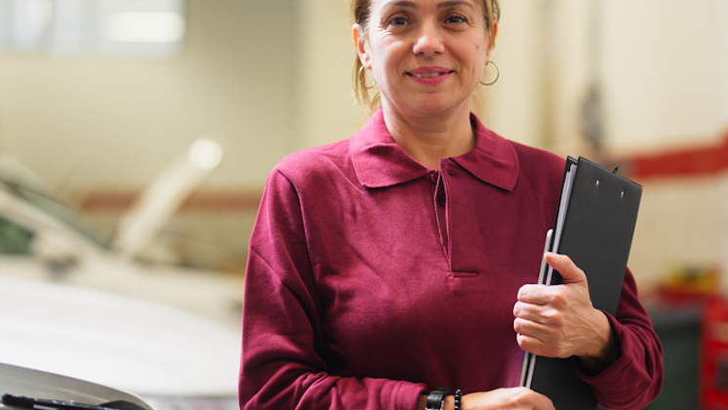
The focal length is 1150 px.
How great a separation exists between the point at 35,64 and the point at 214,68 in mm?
2067

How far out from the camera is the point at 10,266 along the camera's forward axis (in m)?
4.86

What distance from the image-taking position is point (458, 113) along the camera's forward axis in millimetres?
1426

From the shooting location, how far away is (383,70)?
1.39 meters

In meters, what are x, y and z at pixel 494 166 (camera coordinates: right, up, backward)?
(0.16, 0.05, -1.42)

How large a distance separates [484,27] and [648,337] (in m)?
0.44

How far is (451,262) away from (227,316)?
3719mm

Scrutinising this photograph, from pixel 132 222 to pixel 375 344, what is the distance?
474 centimetres

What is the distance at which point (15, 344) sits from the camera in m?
2.85

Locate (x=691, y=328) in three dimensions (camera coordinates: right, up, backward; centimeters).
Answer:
(116, -44, -403)

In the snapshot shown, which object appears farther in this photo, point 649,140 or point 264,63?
point 264,63

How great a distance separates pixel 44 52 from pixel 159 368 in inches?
451

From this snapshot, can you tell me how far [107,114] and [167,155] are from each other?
0.84 metres

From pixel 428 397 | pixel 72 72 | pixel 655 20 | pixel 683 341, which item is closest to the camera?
pixel 428 397

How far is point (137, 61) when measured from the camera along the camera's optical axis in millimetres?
13886

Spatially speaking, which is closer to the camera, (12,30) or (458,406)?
(458,406)

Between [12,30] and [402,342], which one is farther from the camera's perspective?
[12,30]

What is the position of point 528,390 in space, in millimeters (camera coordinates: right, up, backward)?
(185, -207, -1283)

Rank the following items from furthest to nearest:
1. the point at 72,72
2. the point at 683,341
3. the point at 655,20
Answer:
the point at 72,72 → the point at 655,20 → the point at 683,341

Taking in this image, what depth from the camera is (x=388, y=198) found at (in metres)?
1.39

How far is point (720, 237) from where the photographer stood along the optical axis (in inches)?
178

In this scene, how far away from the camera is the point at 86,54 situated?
543 inches

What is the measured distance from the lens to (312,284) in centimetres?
137
